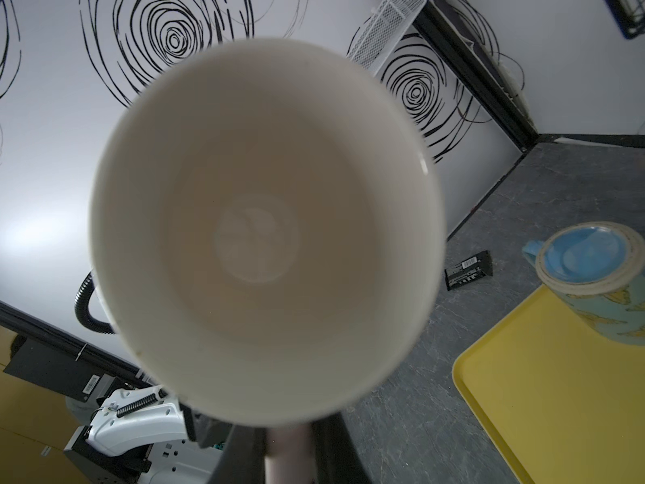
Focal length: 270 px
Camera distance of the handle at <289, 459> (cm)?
6.3 cm.

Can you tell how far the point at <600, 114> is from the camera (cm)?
51.5 cm.

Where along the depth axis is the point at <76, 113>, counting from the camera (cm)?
47.4 cm.

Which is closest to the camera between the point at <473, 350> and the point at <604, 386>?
The point at <604, 386>.

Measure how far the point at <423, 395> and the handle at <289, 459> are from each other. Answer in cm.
51.1 cm.

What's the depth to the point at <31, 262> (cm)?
53.7 cm.

